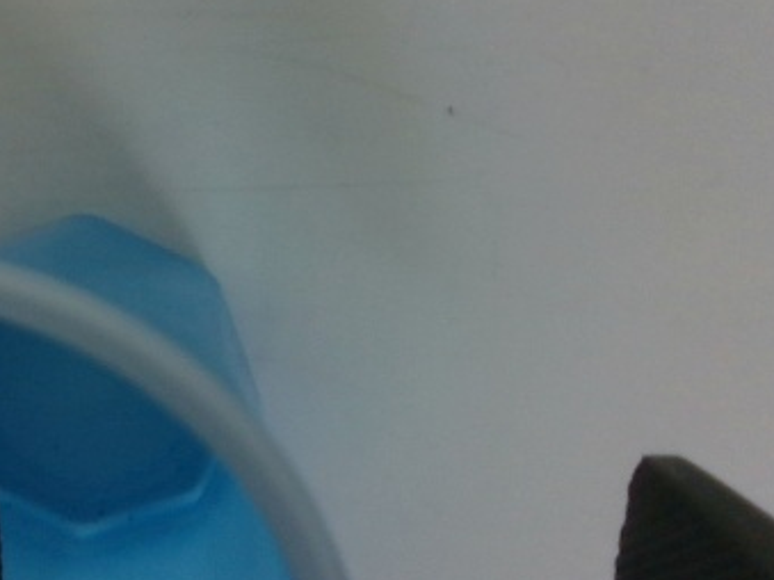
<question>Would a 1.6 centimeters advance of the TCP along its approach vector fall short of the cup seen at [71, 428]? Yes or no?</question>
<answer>Yes.</answer>
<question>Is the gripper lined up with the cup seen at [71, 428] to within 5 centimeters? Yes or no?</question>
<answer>Yes.</answer>
